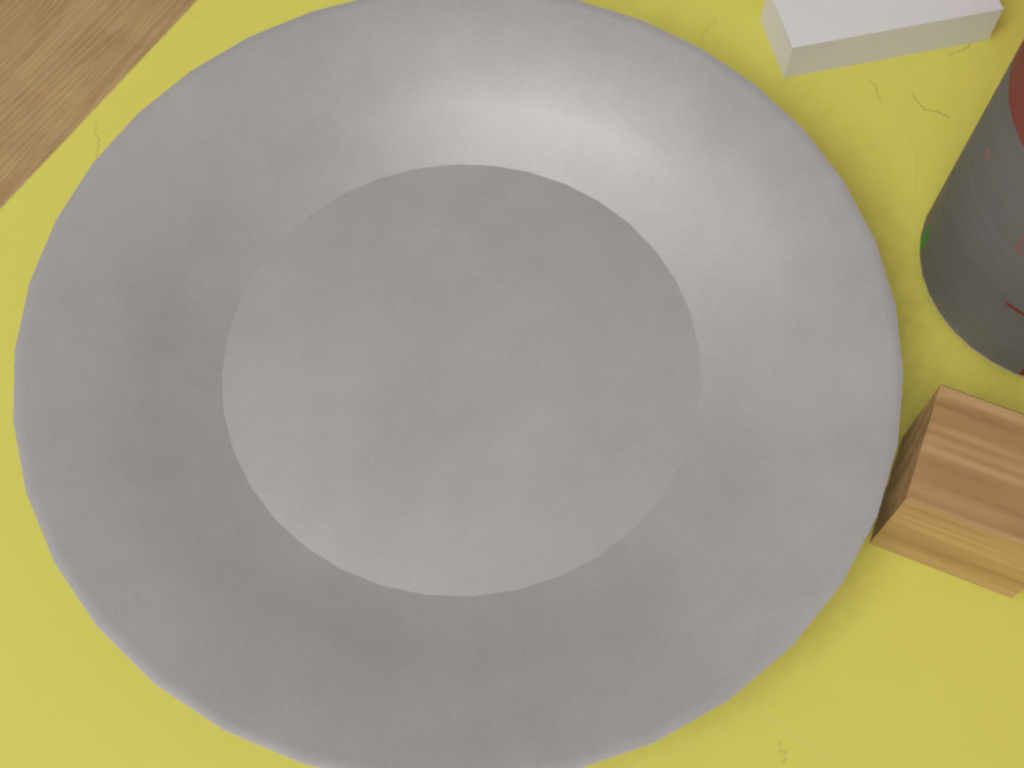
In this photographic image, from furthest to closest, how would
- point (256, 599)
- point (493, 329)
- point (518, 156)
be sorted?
point (518, 156), point (493, 329), point (256, 599)

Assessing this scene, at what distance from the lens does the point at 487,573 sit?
1.046 ft

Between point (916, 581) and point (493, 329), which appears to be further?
point (493, 329)

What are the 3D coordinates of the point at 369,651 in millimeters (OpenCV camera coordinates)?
(-34, 64, 304)

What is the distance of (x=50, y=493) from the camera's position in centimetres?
30.7

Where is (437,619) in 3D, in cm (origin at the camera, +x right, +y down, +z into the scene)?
(-1.8, 5.8, 31.1)

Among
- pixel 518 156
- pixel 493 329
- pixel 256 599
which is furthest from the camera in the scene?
pixel 518 156

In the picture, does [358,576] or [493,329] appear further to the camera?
[493,329]

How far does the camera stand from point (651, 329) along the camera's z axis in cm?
34.8

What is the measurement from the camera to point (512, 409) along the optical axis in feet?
1.109

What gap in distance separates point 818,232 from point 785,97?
6.4 centimetres

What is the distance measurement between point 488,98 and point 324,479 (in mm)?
124

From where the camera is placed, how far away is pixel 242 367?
34.3 centimetres

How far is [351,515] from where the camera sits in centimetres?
32.5

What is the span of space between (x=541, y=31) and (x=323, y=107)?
0.067 meters

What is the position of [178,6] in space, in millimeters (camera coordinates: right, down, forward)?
(-396, -448, 1505)

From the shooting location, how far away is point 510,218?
0.363m

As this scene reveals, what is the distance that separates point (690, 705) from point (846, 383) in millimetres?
94

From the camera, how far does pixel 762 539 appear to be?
1.020 feet

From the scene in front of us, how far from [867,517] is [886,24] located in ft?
0.532

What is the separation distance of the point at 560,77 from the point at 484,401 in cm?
10.2

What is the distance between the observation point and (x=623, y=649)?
300 millimetres
